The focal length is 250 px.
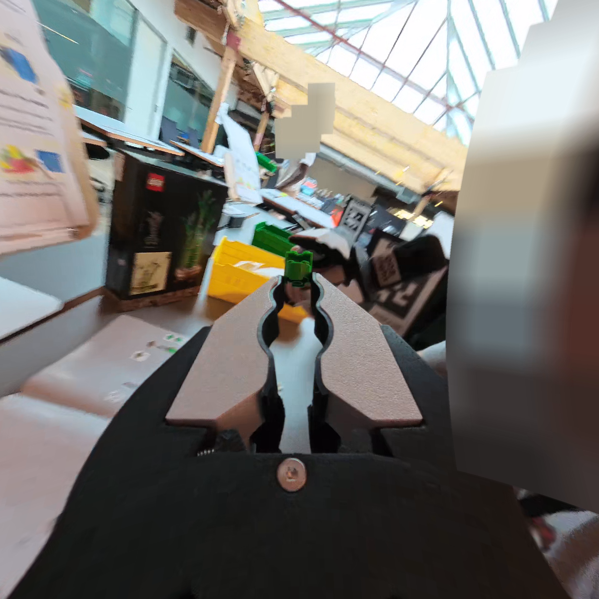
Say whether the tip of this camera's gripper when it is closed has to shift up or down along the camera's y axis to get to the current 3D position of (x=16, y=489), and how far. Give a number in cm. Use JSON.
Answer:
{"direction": "down", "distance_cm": 18.1}

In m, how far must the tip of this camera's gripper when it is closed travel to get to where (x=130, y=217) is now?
0.370

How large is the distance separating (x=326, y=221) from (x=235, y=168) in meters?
1.315

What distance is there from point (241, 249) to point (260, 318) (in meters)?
0.718

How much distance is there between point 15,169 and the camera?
290mm

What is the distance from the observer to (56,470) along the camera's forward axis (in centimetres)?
24.1

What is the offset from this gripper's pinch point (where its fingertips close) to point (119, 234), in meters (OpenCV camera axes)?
(-0.293, -0.092, 0.258)

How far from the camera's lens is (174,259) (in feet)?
1.627

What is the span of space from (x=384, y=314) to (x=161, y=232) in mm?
644

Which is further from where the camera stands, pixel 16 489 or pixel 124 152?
pixel 124 152

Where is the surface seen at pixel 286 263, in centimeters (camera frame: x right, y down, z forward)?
(-0.7, -2.0, 14.1)

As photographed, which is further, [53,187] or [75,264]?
[75,264]

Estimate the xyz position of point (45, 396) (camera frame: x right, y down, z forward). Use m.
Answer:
(-0.294, 0.112, 0.291)

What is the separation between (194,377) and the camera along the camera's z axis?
0.247ft

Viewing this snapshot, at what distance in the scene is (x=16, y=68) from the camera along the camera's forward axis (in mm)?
280

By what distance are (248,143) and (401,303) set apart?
1.407m

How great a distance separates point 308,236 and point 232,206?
1.561 meters

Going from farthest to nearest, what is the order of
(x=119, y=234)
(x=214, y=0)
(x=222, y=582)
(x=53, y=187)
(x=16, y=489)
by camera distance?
(x=214, y=0), (x=119, y=234), (x=53, y=187), (x=16, y=489), (x=222, y=582)

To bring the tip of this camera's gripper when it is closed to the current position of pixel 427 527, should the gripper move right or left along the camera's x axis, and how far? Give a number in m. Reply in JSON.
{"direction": "right", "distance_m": 0.023}

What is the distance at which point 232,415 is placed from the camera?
66 millimetres

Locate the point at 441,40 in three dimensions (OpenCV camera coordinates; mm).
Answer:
(2807, -5106, 4953)

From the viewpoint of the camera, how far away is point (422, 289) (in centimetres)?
72.2

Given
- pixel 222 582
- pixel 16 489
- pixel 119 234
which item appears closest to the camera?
pixel 222 582

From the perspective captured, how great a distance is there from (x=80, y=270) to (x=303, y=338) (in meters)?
0.499

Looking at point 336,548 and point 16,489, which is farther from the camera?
point 16,489

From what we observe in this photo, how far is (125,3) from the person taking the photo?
4.165 meters

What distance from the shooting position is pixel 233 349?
0.084 meters
